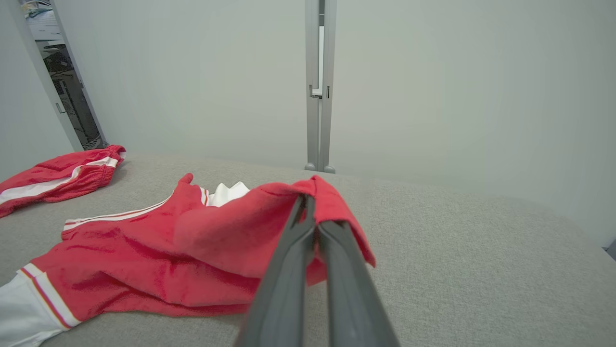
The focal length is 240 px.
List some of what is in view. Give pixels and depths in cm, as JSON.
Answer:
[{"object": "red cloth", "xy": [230, 235], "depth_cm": 16.3}]

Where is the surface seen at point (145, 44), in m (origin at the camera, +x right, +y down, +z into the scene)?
(-0.563, -0.443, 0.801)

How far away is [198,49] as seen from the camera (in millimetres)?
760

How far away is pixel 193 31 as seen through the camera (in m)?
0.737

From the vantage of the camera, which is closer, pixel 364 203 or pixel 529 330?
pixel 529 330

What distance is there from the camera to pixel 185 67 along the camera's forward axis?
0.802 metres

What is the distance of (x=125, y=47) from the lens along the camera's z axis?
82.8 centimetres

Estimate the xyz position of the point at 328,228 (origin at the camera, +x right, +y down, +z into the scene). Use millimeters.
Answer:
(7, 19, 80)

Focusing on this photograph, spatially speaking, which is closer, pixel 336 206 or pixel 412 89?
pixel 336 206

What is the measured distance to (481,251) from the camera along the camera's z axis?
313 millimetres

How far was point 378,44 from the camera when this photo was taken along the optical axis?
0.616 metres

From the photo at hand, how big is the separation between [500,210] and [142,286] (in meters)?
0.533

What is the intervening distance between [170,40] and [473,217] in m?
0.967

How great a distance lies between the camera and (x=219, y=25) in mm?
707

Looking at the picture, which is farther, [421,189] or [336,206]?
[421,189]

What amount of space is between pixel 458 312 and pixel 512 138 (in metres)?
0.599

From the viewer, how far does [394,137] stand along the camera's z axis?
713 millimetres

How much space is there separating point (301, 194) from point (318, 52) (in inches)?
26.12
